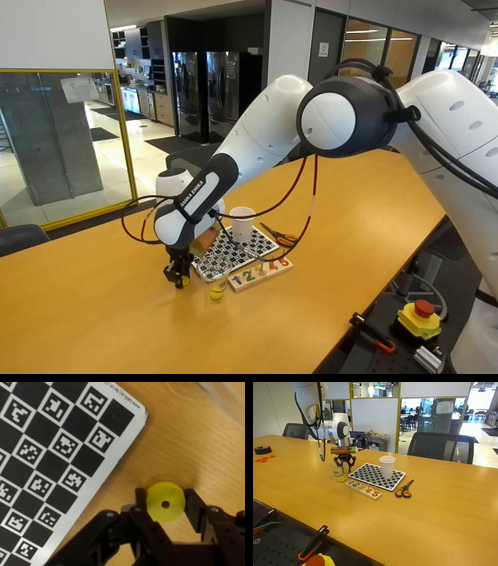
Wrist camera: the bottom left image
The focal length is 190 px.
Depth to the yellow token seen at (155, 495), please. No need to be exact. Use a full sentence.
Measured from the camera, the yellow token seen at (155, 495) is 16 cm away.
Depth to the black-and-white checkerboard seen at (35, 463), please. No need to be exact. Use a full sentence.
Measured from the camera, the black-and-white checkerboard seen at (35, 463) is 15 cm away.
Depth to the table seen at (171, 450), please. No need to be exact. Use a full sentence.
Measured from the camera, the table seen at (171, 450) is 16 cm away.
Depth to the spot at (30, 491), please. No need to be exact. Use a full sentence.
Measured from the camera, the spot at (30, 491) is 16 cm away.
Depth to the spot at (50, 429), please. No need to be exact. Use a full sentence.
Measured from the camera, the spot at (50, 429) is 14 cm away.
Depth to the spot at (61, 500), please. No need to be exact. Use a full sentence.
Measured from the camera, the spot at (61, 500) is 16 cm away.
